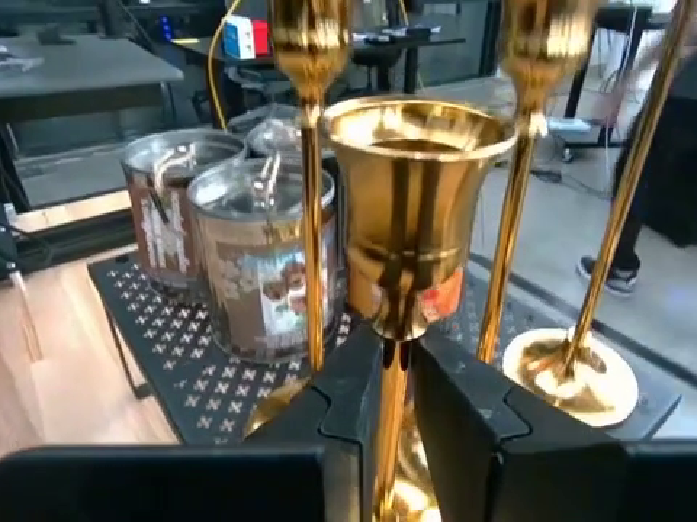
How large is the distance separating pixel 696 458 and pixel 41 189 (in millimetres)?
3374

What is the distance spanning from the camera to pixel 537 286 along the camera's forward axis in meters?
1.951

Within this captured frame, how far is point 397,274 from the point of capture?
0.085 m

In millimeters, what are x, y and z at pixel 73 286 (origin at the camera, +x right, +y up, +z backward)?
(-324, -30, -555)

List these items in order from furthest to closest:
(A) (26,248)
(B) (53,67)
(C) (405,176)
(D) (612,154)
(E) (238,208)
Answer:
(D) (612,154), (B) (53,67), (A) (26,248), (E) (238,208), (C) (405,176)

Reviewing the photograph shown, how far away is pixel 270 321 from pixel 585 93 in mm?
4350

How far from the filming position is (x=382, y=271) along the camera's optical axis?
8.6 cm

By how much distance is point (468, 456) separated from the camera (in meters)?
0.069

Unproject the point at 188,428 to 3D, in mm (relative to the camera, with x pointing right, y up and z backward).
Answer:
(-76, -80, -223)

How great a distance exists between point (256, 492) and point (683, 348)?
1.998m

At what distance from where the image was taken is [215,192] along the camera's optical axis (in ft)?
0.796

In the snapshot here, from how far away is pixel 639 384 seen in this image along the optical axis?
9.62 inches

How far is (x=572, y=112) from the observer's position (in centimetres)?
357.2

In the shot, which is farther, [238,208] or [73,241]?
[73,241]

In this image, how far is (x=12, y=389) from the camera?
1.381ft

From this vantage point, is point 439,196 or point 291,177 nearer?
point 439,196

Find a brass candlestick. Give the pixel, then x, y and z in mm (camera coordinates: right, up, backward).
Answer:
(410, 203), at (10, 9, -77)

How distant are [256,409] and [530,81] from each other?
0.185 m
